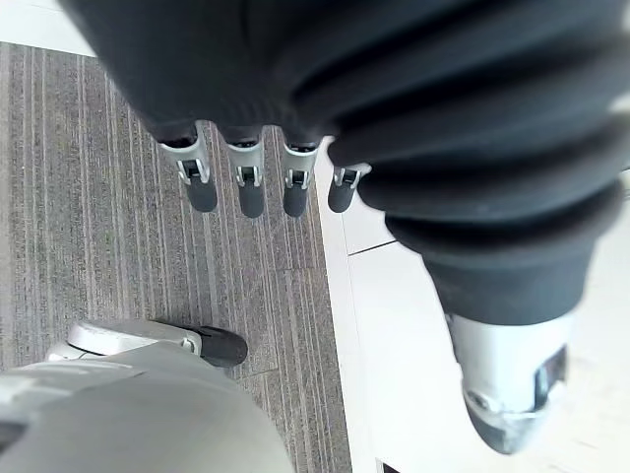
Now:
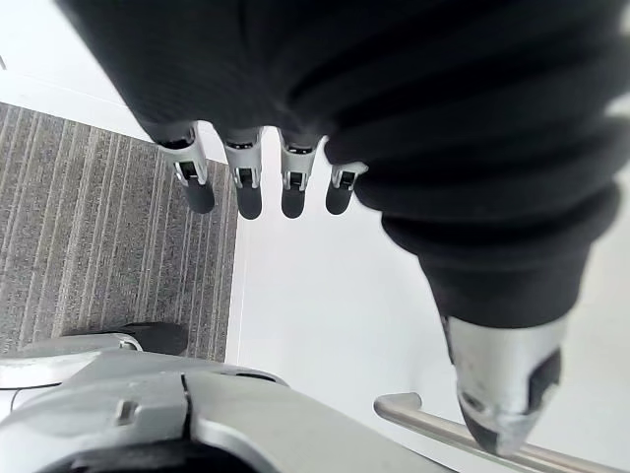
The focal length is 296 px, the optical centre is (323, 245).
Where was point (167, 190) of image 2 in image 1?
hidden
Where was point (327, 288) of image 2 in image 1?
hidden
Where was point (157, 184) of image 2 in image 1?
hidden
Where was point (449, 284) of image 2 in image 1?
on the gripper
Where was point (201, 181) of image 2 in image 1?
on the gripper
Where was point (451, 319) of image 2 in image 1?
on the gripper
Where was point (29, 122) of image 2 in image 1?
hidden
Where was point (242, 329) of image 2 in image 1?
[345, 225]
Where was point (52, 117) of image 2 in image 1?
hidden
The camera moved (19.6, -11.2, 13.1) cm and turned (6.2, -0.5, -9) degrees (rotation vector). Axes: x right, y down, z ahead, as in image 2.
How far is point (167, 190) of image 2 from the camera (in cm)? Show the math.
Same point in image 1: hidden, so can't triangulate
Depth ≈ 57.4 cm
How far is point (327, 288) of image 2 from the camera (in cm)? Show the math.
Same point in image 1: hidden, so can't triangulate
Depth ≈ 31.5 cm
